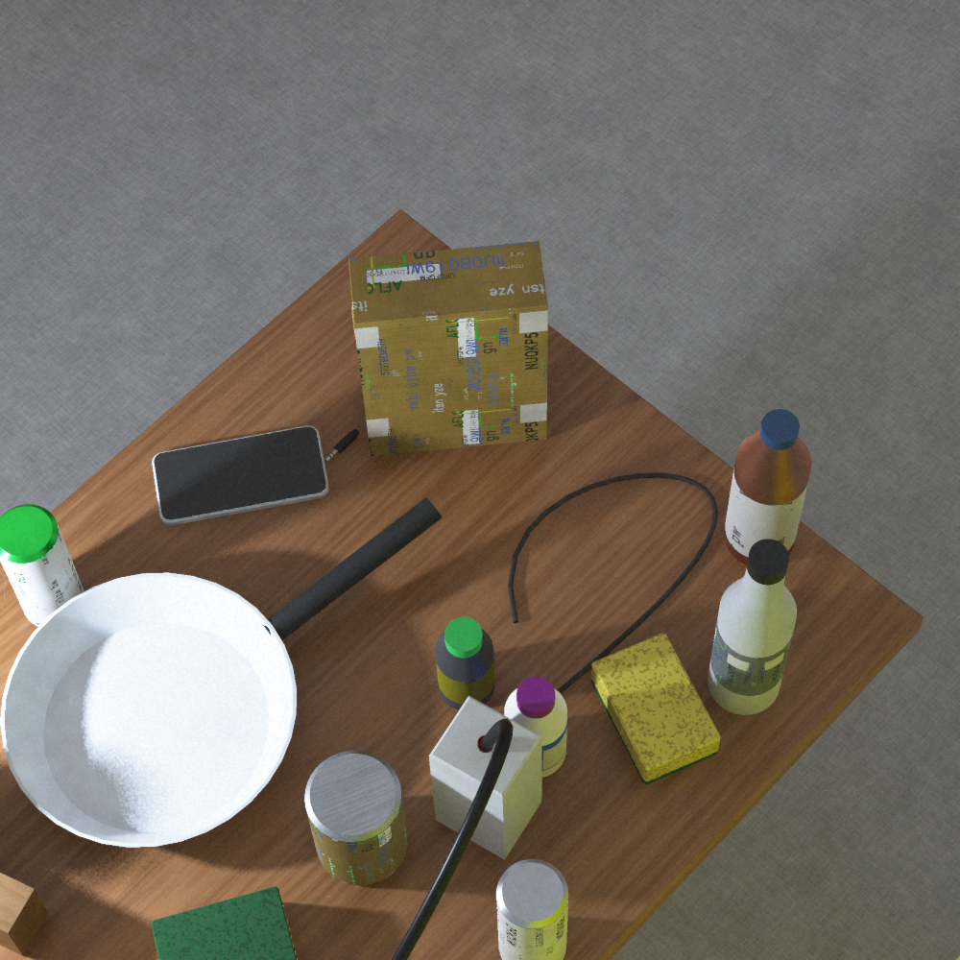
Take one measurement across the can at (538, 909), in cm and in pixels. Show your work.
True size ≈ 5.1 cm
Endpoints: (497, 909), (567, 909)
Size in the image = 567 − 497 = 70 px
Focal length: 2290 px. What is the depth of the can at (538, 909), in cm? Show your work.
Distance from the camera = focal length × true size / size in the image = 2290 × 5.1 / 70 = 166.8 cm
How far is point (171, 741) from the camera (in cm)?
188.1
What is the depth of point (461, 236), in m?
2.983
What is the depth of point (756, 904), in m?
2.546
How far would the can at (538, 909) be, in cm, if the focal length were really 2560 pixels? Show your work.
Distance from the camera = focal length × true size / size in the image = 2560 × 5.1 / 70 = 186.5 cm
